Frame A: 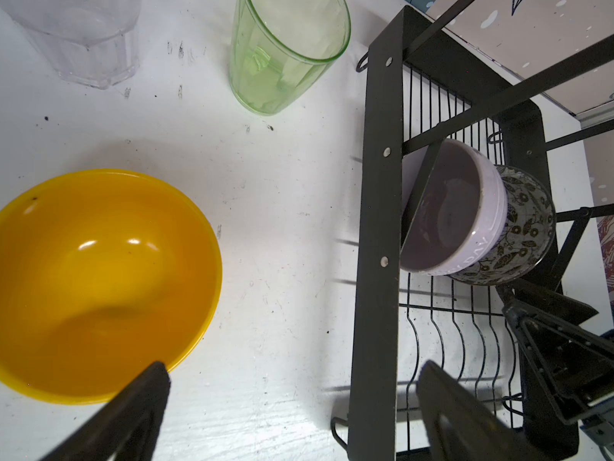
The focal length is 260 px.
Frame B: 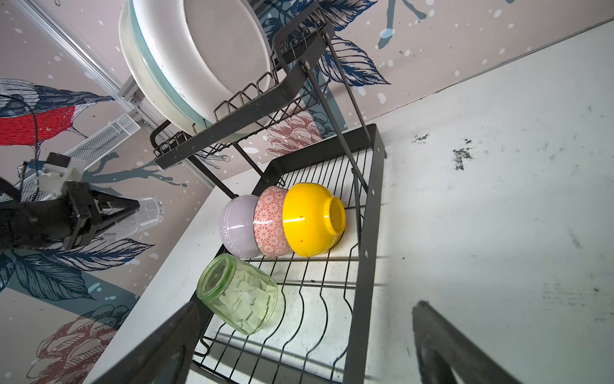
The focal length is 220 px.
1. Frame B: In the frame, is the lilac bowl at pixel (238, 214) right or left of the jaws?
Left
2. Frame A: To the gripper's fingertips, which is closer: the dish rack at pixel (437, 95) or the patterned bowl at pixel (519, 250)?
The patterned bowl
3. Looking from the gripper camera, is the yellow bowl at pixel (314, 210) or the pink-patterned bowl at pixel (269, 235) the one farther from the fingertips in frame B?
The pink-patterned bowl
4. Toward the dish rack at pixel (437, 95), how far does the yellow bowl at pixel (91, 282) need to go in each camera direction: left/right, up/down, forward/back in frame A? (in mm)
335 millimetres right, 205 millimetres up and 192 millimetres forward
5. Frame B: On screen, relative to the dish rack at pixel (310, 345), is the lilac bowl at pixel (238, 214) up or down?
Up
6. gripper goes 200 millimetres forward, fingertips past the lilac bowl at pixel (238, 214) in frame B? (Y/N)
N
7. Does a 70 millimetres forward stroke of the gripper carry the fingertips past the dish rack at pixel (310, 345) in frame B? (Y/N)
N
